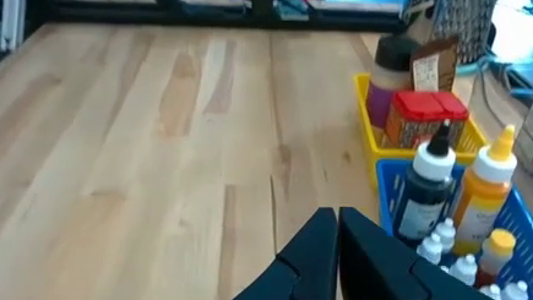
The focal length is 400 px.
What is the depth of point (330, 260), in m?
0.074
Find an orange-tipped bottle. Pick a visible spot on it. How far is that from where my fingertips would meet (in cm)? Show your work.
Where the fingertips would meet: at (345, 230), depth: about 10.9 cm
Orange-tipped bottle: at (487, 176), depth: about 28.1 cm
Forward = object depth - fingertip depth = 28.1 - 10.9 = 17.2 cm
Right of the fingertips: about 11.7 cm
Down from the fingertips: about -0.8 cm
Total distance = sqrt(forward^2 + right^2 + down^2) = sqrt(17.2^2 + 11.7^2 + (-0.8)^2) = 20.8 cm
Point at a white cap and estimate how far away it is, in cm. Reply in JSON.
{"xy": [514, 295], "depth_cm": 25.7}
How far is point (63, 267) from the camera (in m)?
0.298
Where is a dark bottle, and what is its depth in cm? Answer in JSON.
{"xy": [424, 197], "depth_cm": 28.8}
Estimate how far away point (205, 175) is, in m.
0.391
